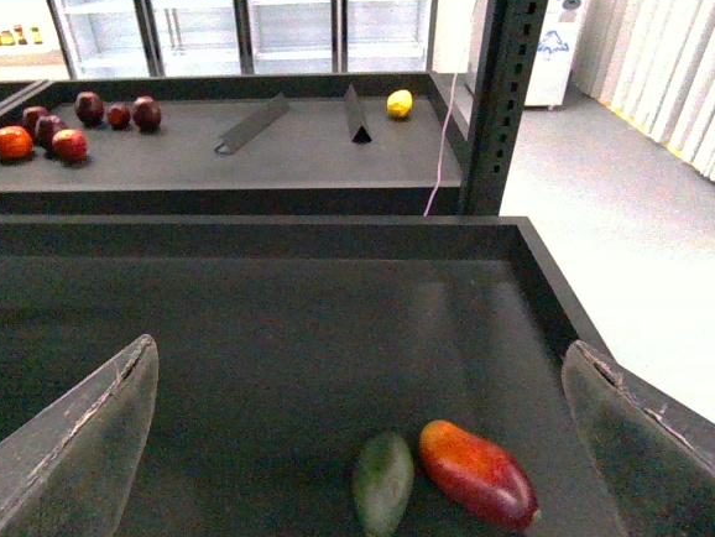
- Which is the more distant of the yellow fruit at <400, 100> and the elongated red-orange fruit at <476, 474>?
= yellow fruit
- width check, the elongated red-orange fruit at <476, 474> vs 0.14 metres: is it wider
Yes or no?
= No.
